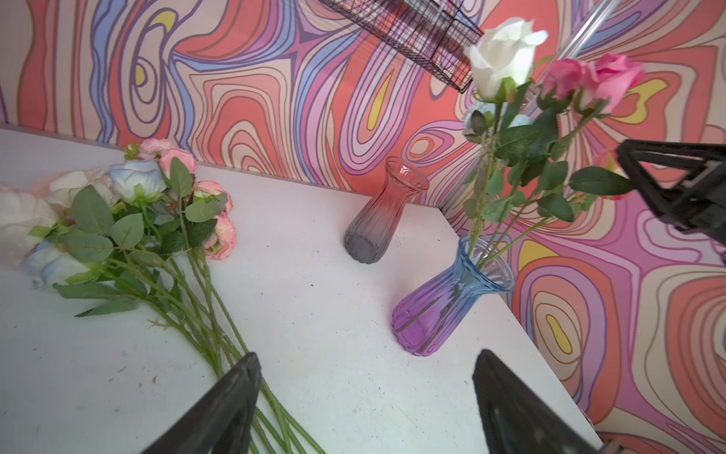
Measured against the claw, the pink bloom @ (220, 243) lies left.
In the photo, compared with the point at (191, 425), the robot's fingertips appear higher.
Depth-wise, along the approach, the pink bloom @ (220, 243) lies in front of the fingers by 30 centimeters.
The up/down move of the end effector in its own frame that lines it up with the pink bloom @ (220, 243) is 13 centimeters down.
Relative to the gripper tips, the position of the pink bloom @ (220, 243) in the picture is higher.
